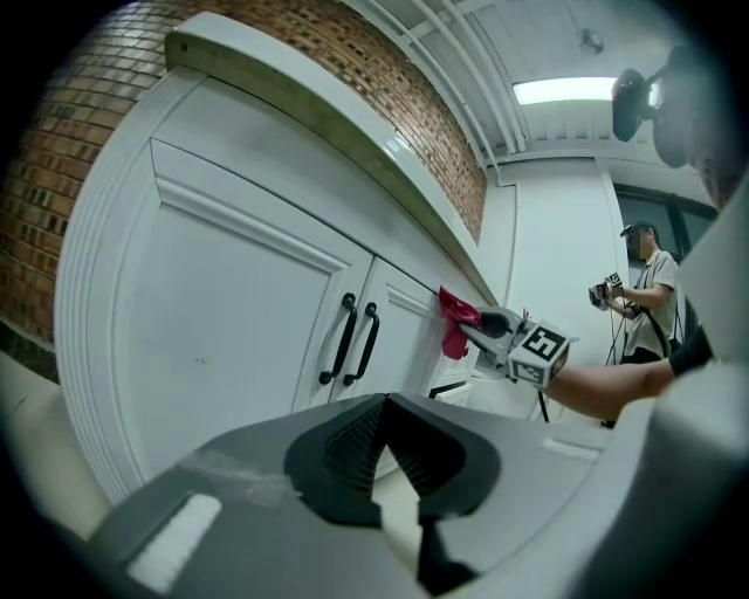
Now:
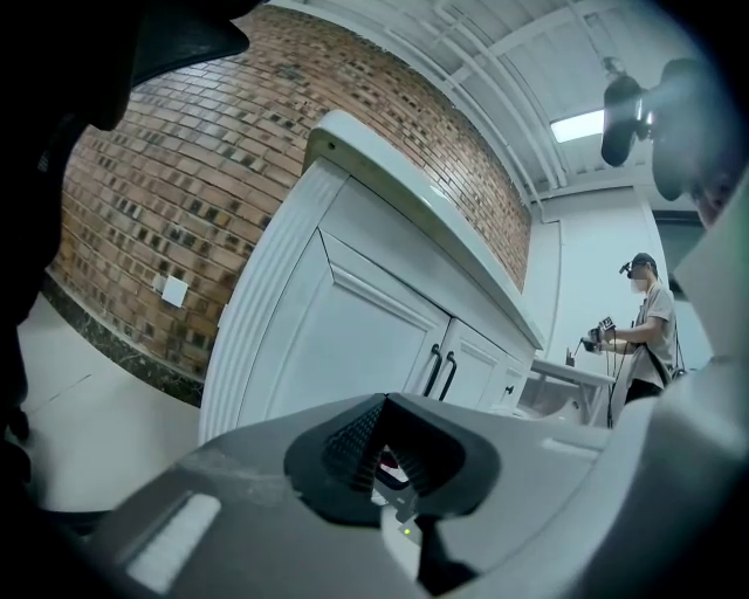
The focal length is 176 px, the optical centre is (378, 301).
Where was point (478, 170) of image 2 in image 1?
[430, 124]
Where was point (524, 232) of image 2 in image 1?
[479, 194]
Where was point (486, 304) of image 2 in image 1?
[422, 242]
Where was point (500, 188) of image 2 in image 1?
[454, 146]
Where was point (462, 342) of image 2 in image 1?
[390, 290]
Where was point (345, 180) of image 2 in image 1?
[200, 82]
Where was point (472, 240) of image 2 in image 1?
[384, 137]
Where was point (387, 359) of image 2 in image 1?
[258, 314]
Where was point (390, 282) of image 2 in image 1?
[247, 193]
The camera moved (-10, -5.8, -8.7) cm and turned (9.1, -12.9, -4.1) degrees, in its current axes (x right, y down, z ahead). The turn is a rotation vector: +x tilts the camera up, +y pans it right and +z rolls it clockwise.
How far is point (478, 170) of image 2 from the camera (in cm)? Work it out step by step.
Same point in image 1: (430, 124)
Lens distortion: too large to triangulate
Depth ≈ 107.3 cm
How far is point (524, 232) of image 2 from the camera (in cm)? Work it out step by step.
Same point in image 1: (479, 194)
Lens distortion: too large to triangulate
Depth ≈ 150.8 cm
